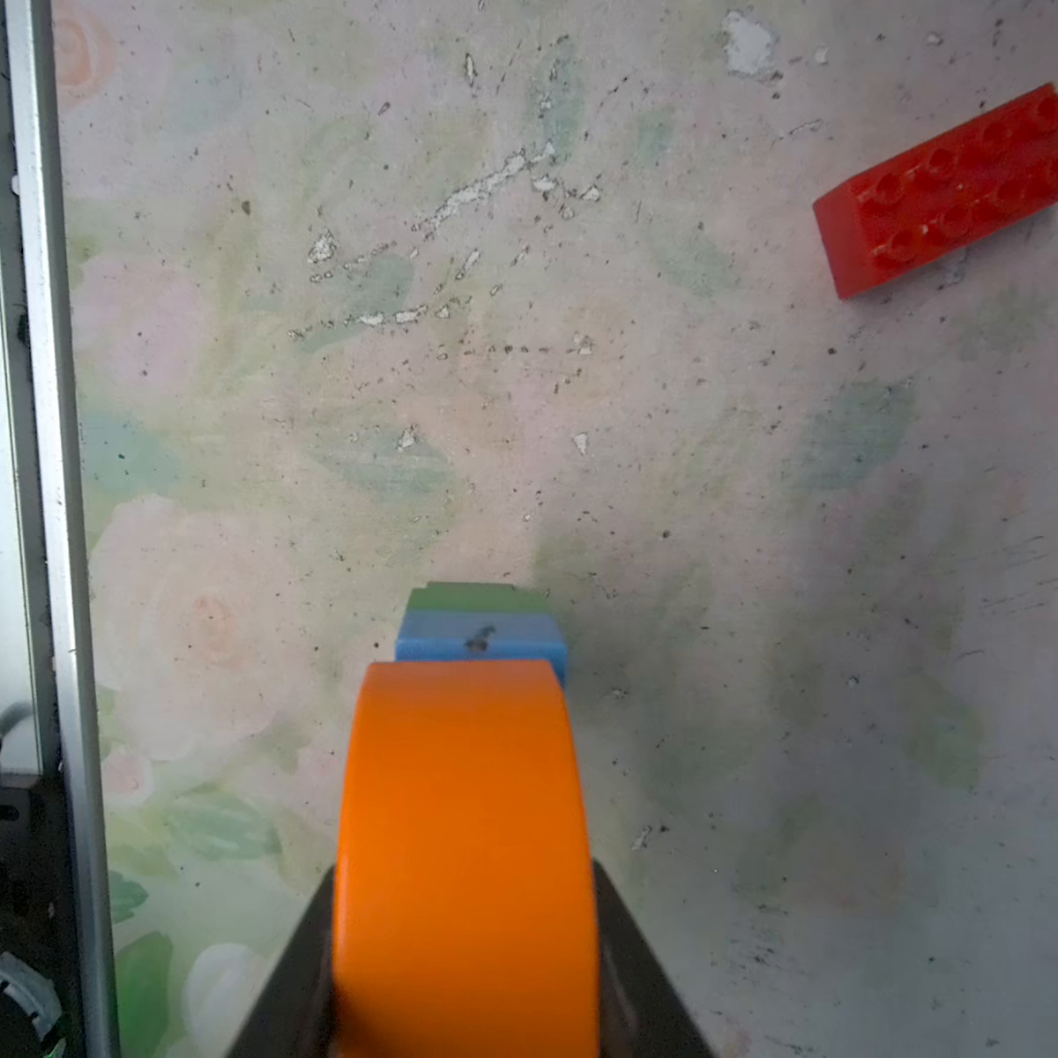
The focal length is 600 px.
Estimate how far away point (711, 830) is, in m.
0.24
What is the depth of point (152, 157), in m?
0.20
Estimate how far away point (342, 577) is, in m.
0.23
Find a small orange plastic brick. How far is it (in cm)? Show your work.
Location: (991, 170)
Opposite edges: (926, 143), (972, 242)
Size in the image = sqrt((972 - 926)**2 + (242 - 143)**2) = 109 px
Real size ~ 3.2 cm
Depth = focal length * real size / size in the image = 600 * 3.2 / 109 = 17.6 cm
